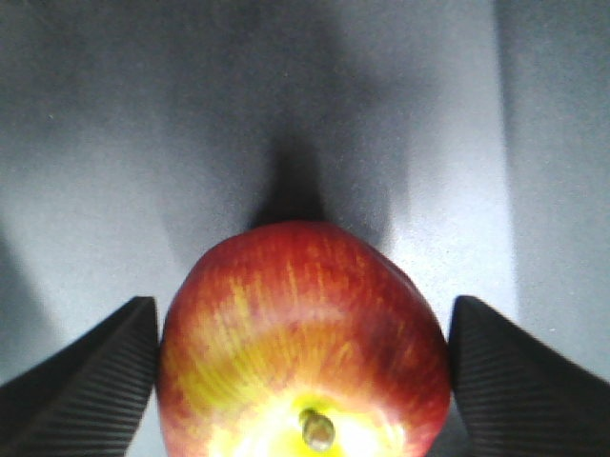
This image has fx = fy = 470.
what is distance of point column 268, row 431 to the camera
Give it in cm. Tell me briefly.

Point column 268, row 431 appears at a camera distance of 9.8 centimeters.

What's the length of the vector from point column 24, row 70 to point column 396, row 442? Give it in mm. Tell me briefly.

A string stretched from point column 24, row 70 to point column 396, row 442 would measure 157 millimeters.

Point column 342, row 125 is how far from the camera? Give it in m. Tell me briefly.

From the lens, point column 342, row 125 is about 0.159 meters away.

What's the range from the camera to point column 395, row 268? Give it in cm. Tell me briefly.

The distance from the camera to point column 395, row 268 is 11.6 centimeters.

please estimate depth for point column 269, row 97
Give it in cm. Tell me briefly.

From the lens, point column 269, row 97 is about 15.7 centimeters away.

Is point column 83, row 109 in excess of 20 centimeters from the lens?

nope

